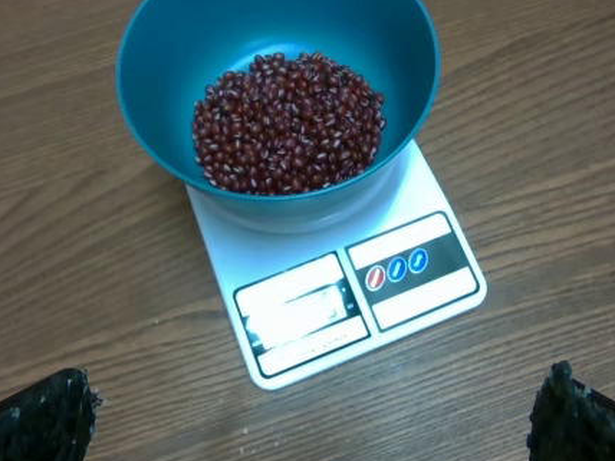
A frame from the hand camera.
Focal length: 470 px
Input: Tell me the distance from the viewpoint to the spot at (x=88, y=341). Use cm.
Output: 29.7
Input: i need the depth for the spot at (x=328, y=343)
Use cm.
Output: 27.3
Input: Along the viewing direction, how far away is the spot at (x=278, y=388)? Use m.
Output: 0.281
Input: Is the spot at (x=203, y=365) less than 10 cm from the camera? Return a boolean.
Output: False
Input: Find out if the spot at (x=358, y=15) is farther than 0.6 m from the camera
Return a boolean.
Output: False
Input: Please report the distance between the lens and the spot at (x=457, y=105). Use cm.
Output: 34.6
